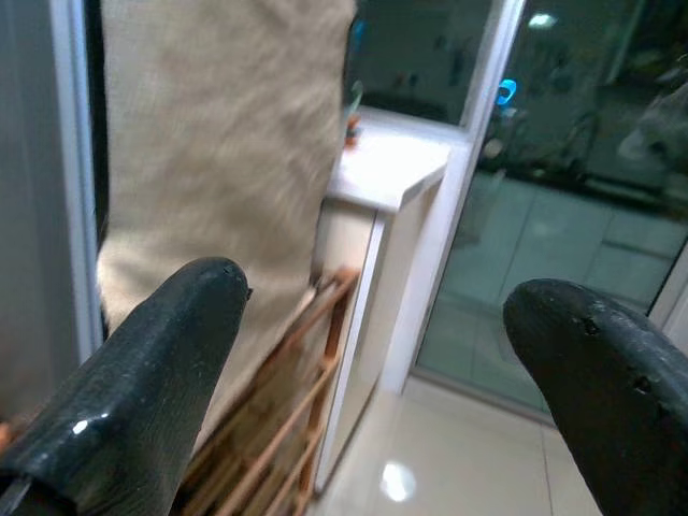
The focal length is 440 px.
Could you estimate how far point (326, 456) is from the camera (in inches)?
34.65

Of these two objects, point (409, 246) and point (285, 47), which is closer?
point (285, 47)

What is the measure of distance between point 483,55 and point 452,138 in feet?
0.659

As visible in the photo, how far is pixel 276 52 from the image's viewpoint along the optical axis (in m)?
0.336

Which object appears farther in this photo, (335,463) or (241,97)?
(335,463)

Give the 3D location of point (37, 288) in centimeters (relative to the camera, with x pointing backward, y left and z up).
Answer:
(-31.3, 21.5, -2.5)

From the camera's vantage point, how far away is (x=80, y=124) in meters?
0.257

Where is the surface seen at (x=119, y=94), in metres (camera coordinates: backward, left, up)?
(-0.246, 0.123, 0.090)

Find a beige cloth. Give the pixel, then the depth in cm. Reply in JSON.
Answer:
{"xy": [215, 140], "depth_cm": 29.8}

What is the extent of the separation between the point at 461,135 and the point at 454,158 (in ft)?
0.194

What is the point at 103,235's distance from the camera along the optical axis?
0.911 ft

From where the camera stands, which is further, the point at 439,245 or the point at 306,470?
the point at 439,245

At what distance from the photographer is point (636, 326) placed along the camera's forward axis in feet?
0.208

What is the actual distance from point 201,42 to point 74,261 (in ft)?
0.542

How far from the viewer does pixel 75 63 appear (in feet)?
0.807

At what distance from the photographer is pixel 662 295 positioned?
1.084 meters

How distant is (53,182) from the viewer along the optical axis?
27.7 centimetres

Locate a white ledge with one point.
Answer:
(387, 168)

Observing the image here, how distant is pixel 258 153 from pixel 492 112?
91.7 cm
